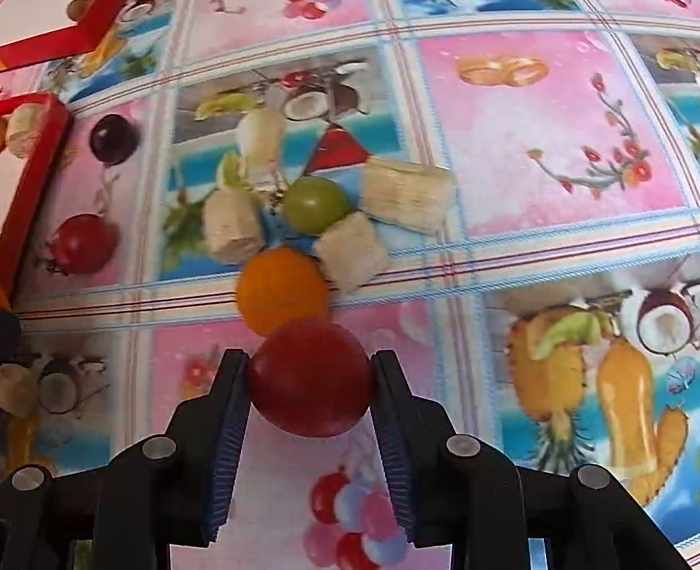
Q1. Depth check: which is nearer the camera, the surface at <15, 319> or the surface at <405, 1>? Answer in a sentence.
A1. The surface at <15, 319> and the surface at <405, 1> differ in depth, and the closer of them is the surface at <15, 319>.

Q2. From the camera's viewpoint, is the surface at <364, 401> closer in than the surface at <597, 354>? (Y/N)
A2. Y.

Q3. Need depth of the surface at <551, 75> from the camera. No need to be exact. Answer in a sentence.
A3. The estimated depth of the surface at <551, 75> from the camera is 212 mm.

